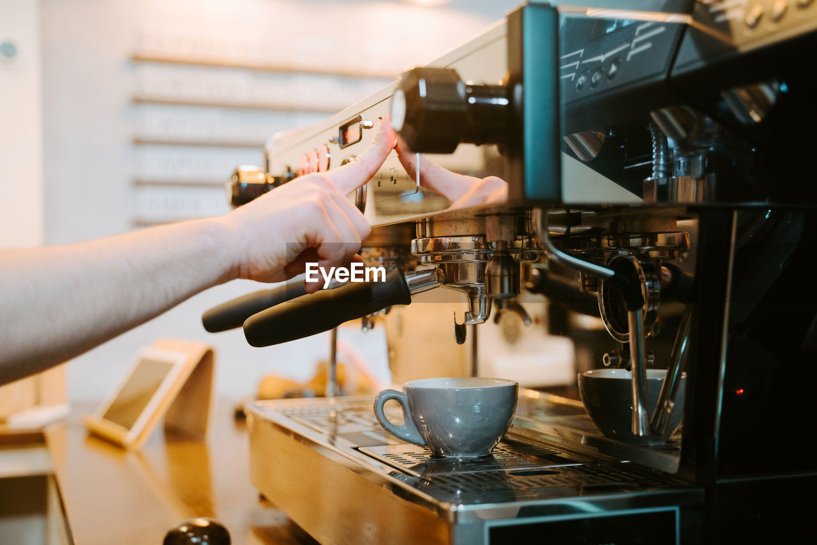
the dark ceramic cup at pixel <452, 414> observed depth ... 0.900 m.
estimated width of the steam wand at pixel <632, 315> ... 0.012 m.
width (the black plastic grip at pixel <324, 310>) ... 0.028 m.
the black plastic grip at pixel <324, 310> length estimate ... 0.127 m.
